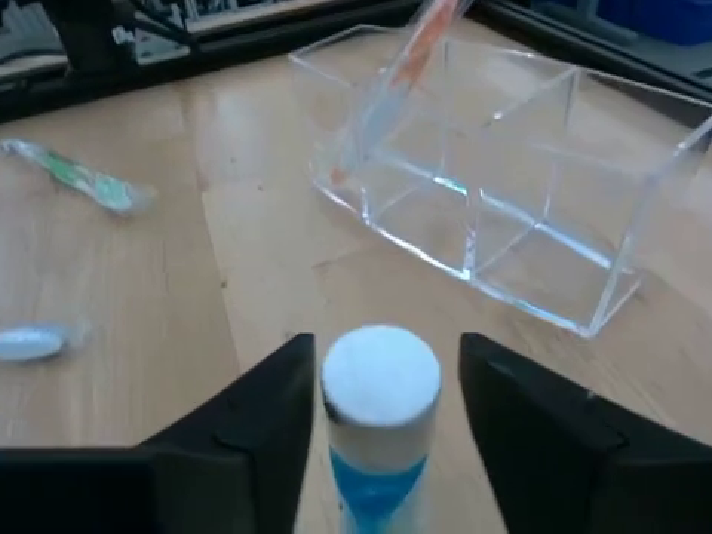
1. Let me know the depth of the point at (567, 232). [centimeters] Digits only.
25
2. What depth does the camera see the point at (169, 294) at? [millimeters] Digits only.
240
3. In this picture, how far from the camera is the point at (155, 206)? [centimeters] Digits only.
30
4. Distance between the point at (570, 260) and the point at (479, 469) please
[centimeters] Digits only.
12
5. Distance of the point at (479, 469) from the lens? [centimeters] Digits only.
16
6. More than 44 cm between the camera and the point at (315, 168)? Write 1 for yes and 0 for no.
0
